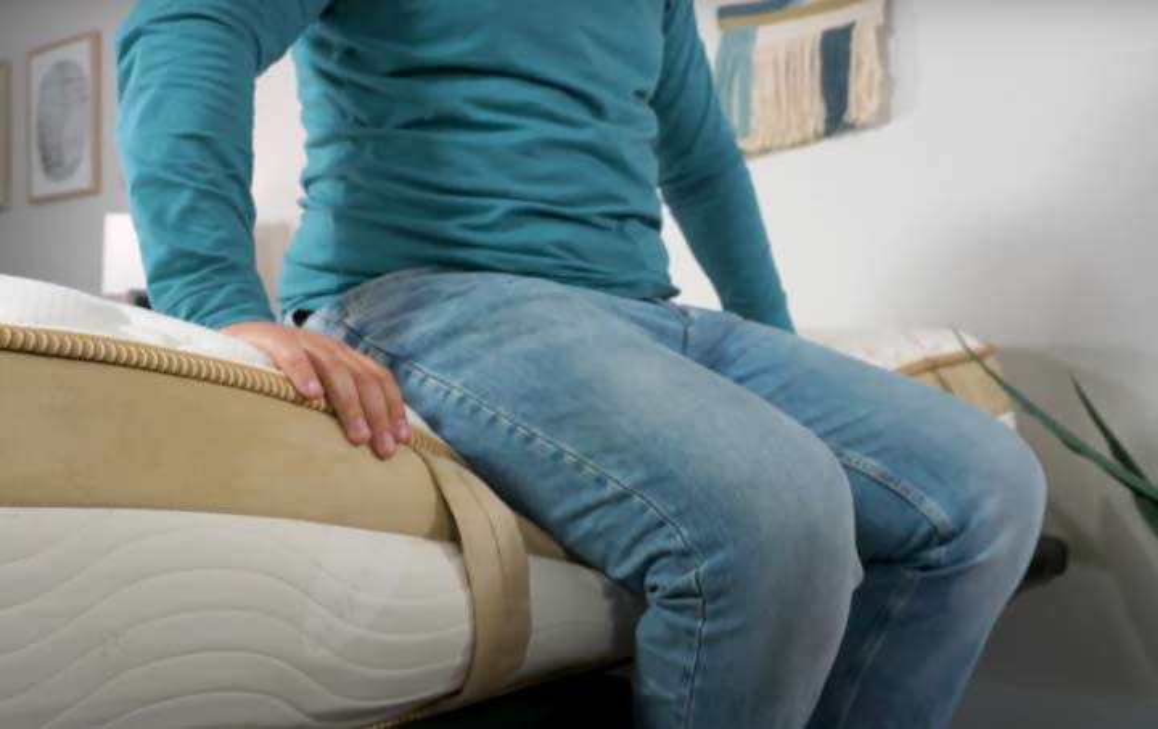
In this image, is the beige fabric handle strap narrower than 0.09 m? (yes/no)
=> yes
